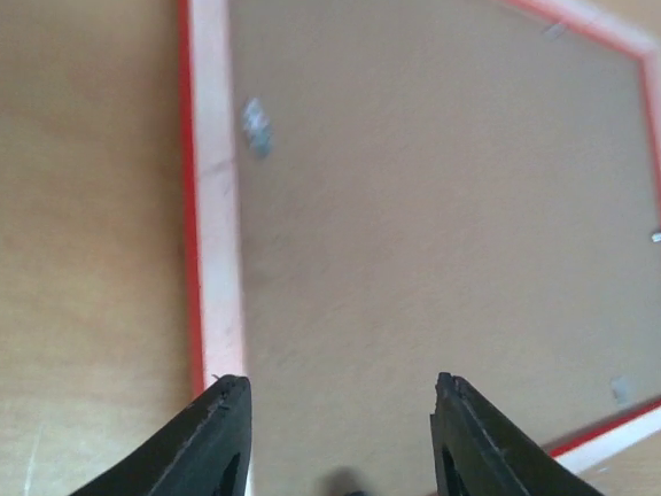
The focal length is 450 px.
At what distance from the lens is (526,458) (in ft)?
0.199

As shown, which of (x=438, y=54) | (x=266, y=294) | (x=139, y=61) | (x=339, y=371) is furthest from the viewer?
(x=438, y=54)

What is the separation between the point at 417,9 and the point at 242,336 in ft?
0.758

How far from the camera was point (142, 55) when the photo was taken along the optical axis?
0.199m

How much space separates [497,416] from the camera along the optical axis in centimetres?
7.4

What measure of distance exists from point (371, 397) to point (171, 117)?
0.185 meters

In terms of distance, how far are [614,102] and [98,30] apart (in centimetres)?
44.4

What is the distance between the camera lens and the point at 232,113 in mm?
220

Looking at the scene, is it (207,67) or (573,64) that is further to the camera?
(573,64)

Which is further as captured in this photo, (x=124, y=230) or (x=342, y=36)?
(x=342, y=36)

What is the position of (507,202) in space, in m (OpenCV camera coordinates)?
(0.134, -0.034, 0.334)

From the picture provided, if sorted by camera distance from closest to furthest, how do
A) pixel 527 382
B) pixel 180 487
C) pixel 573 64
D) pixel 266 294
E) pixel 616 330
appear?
pixel 180 487 → pixel 266 294 → pixel 527 382 → pixel 573 64 → pixel 616 330

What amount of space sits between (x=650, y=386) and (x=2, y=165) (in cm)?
56.1

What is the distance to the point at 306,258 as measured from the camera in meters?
0.241

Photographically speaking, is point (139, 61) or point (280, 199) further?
point (280, 199)

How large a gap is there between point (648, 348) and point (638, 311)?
4.5 centimetres

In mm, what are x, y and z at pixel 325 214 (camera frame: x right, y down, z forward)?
(-3, -19, 247)

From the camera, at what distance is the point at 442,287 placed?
29.5 cm

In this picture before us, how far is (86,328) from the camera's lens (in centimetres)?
18.7

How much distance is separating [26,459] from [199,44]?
190 millimetres

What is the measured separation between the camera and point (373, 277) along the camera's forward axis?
0.264 meters

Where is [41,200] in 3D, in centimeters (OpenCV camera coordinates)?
(-11.5, -1.9, 17.9)

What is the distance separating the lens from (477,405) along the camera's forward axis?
0.078m
